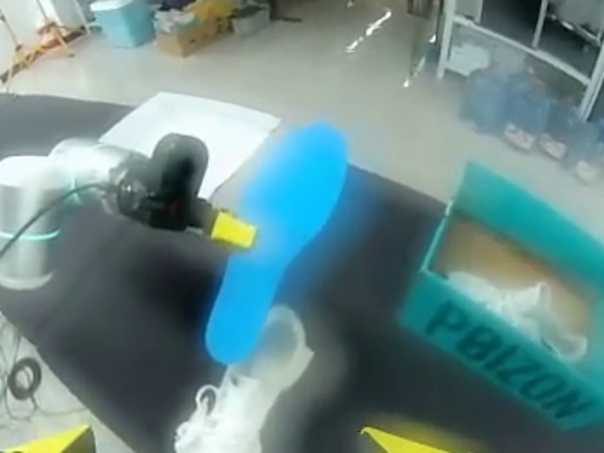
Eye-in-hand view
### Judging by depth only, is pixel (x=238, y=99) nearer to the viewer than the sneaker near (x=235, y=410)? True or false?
false

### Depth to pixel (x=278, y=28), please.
10.8 feet

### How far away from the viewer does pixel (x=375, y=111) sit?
7.7 feet

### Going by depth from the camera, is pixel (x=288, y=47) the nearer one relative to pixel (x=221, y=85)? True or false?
false

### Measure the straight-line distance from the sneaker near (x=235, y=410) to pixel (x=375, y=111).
7.4 feet

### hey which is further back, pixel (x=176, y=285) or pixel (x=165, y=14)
pixel (x=165, y=14)

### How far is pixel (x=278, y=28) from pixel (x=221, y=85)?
4.0 feet

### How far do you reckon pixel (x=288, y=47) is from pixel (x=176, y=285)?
9.5 feet

